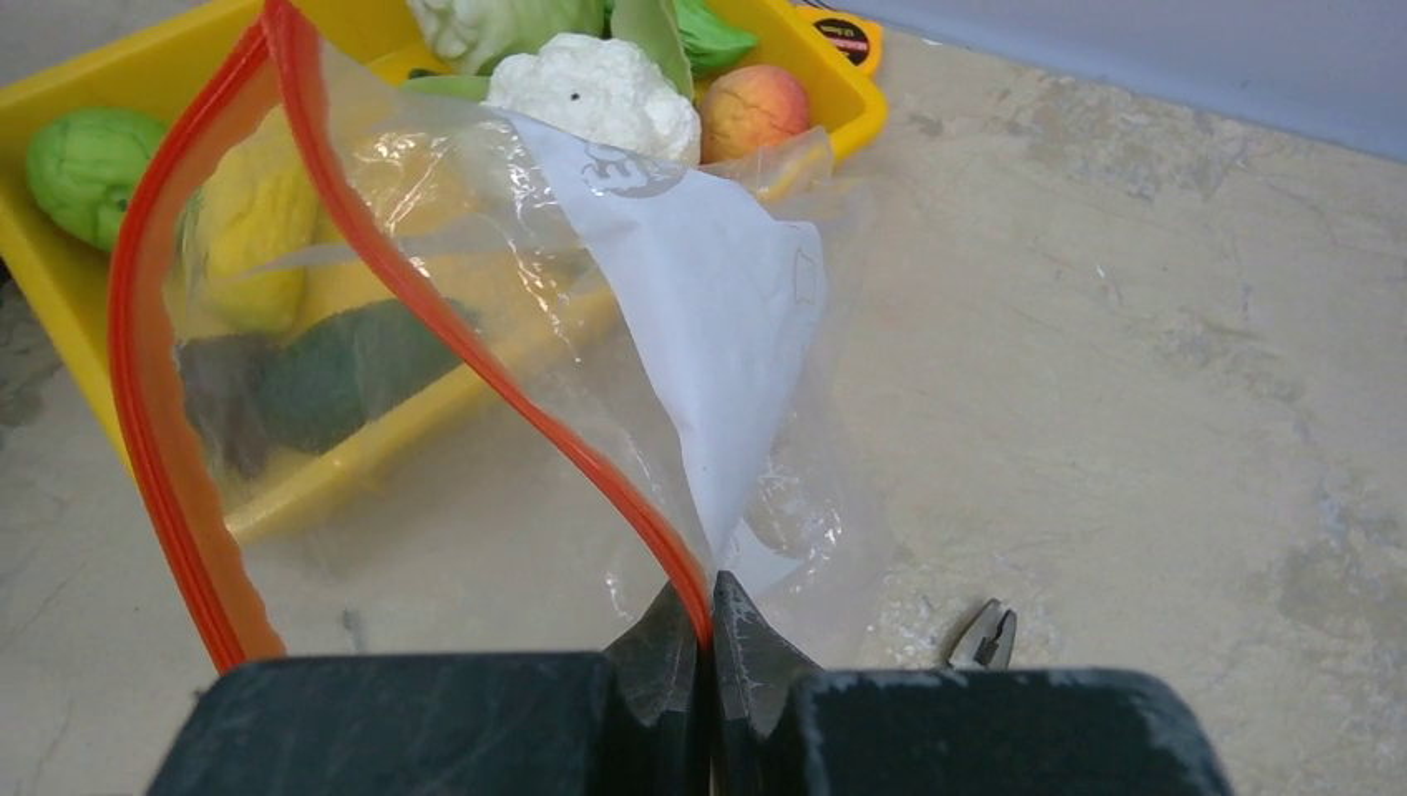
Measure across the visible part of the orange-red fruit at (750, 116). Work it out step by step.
Actual span: about 4.2 cm
Opposite edges: (734, 72), (761, 147)
Span in the image = sqrt((761 - 734)^2 + (147 - 72)^2) = 80 px
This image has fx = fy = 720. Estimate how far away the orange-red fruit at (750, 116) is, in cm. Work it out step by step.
Distance = focal length * actual span / span in the image = 720 * 4.2 / 80 = 37.8 cm
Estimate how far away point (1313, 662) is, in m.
0.350
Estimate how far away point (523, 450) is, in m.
0.350
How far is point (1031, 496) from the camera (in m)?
0.366
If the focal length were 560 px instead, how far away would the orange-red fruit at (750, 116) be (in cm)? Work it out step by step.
Distance = focal length * actual span / span in the image = 560 * 4.2 / 80 = 29.4 cm
